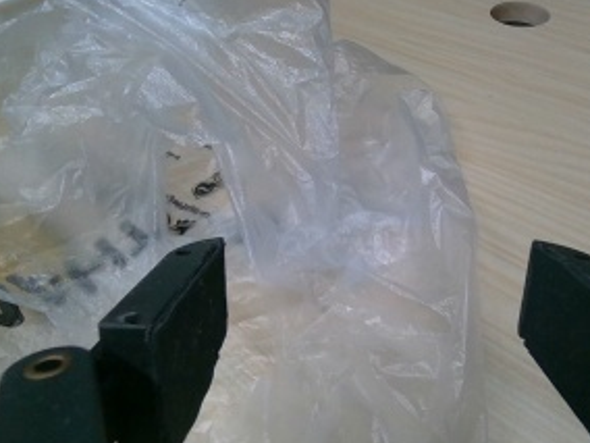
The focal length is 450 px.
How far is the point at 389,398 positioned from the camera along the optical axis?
167 mm

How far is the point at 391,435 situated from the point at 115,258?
0.15 m

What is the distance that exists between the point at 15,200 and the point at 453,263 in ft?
0.65

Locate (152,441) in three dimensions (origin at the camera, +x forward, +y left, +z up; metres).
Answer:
(0.071, 0.022, -0.035)

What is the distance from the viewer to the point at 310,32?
20.8 centimetres

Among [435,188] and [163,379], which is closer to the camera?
[163,379]

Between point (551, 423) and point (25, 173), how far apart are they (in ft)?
0.80

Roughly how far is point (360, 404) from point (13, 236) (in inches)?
6.81

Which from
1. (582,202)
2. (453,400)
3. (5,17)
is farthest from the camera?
(5,17)

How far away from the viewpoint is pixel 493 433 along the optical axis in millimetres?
163

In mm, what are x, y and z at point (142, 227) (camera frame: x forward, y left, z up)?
(228, 75, -3)

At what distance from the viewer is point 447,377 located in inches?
6.53

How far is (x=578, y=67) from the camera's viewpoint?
1.033ft

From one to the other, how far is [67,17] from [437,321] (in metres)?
0.21

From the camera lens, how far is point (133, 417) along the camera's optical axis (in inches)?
2.77

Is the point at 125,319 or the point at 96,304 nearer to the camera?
the point at 125,319

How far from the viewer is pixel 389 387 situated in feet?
0.56

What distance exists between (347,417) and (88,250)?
0.14m

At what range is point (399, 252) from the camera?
20.9cm

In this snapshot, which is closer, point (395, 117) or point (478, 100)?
point (395, 117)

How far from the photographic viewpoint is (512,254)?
0.21 metres

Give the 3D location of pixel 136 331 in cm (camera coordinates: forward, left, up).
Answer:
(6.8, 2.3, -1.6)

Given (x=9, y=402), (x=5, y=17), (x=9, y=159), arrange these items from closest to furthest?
(x=9, y=402) → (x=9, y=159) → (x=5, y=17)
